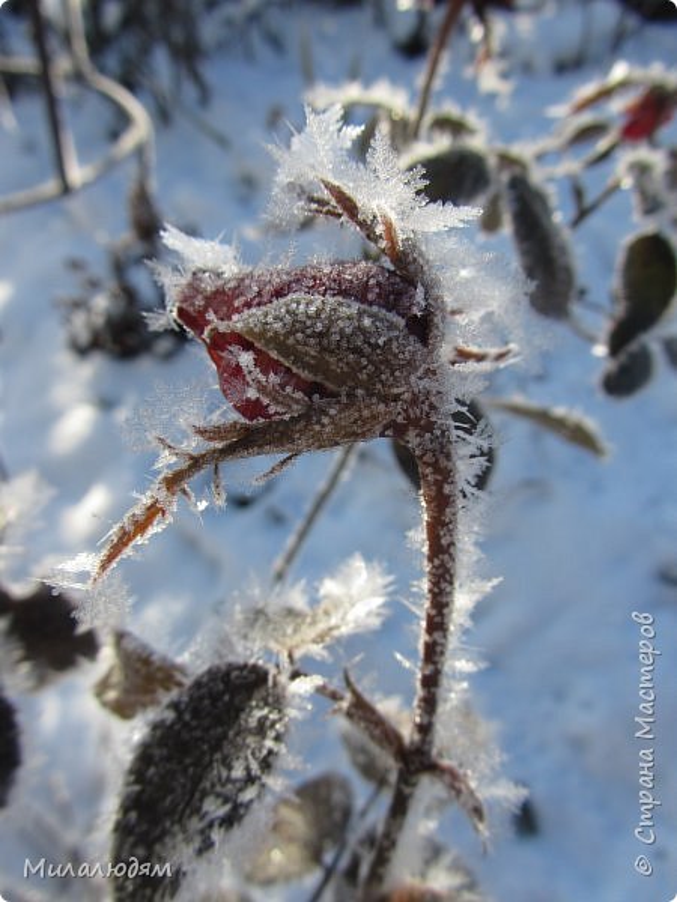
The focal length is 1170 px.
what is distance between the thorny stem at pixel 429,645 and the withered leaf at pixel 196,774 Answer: About 27 millimeters.
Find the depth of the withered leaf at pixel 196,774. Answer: About 115 millimeters.
